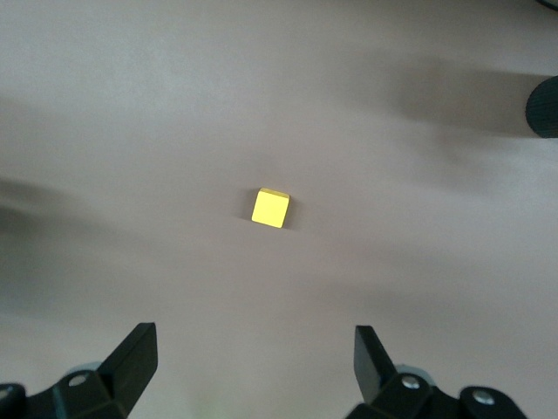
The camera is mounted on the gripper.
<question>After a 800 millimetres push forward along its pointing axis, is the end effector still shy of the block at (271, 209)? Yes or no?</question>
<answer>no</answer>
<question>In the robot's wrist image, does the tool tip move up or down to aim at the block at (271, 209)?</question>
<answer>up</answer>
